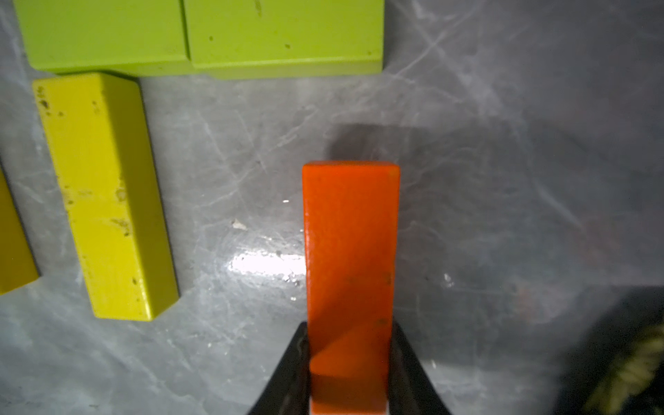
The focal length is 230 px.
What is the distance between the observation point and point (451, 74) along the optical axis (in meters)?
0.077

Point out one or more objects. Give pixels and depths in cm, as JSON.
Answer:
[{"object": "orange block", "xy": [350, 251], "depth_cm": 7.0}, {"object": "lime-green crossbar", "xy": [107, 36], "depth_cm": 7.4}]

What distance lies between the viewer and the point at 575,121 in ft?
0.248

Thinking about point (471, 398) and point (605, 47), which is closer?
point (605, 47)

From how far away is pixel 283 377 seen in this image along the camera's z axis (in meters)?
0.070

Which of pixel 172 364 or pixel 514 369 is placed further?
pixel 172 364

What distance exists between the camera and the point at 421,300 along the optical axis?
0.311 ft

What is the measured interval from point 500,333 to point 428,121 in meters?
0.083

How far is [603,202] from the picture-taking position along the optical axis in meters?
0.079

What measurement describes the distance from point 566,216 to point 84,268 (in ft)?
0.607

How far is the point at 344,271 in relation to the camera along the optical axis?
0.071 metres

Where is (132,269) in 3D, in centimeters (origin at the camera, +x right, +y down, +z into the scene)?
(-8.1, 2.4, 9.2)

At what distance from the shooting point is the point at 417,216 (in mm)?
88

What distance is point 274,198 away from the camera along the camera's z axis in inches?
3.70

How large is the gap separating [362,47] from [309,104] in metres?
0.026

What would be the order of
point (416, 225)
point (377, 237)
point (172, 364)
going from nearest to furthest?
point (377, 237), point (416, 225), point (172, 364)

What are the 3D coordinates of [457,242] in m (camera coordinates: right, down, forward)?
(0.045, 0.014, 0.088)

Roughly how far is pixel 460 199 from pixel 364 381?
0.223 ft
